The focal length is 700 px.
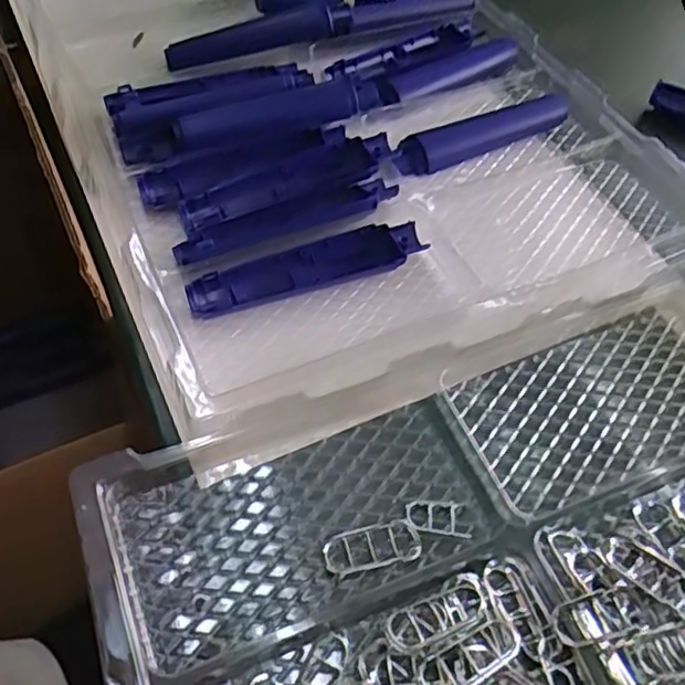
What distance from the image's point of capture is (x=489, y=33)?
2.184 ft

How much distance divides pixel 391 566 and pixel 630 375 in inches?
8.19

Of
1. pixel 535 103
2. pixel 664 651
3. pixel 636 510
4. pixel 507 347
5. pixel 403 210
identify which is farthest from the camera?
pixel 535 103

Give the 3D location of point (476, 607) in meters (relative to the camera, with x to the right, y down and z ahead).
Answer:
(0.067, 0.132, 0.366)

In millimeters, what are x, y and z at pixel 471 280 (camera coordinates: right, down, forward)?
(89, -43, 490)

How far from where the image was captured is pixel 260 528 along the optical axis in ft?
1.271

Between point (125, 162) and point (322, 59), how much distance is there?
0.686 ft

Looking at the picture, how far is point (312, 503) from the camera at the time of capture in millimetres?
399

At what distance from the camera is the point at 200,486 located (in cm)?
39.8

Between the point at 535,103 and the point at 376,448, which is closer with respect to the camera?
the point at 376,448

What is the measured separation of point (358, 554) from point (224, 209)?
257 millimetres

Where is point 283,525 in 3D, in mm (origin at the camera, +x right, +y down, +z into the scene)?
(-33, 100, 391)

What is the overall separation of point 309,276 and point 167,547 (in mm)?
198

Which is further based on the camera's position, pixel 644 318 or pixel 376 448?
pixel 644 318

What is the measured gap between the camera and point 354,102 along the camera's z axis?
562 millimetres

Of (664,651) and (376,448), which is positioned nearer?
(664,651)

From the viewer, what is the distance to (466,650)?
35.4 centimetres

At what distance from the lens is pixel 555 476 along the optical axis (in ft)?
1.402

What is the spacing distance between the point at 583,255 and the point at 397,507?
0.247 m

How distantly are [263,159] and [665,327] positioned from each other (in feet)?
1.018

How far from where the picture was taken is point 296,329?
463 millimetres

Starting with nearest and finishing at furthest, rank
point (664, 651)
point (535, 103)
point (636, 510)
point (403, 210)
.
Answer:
point (664, 651) < point (636, 510) < point (403, 210) < point (535, 103)

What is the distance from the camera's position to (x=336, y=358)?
1.405 feet
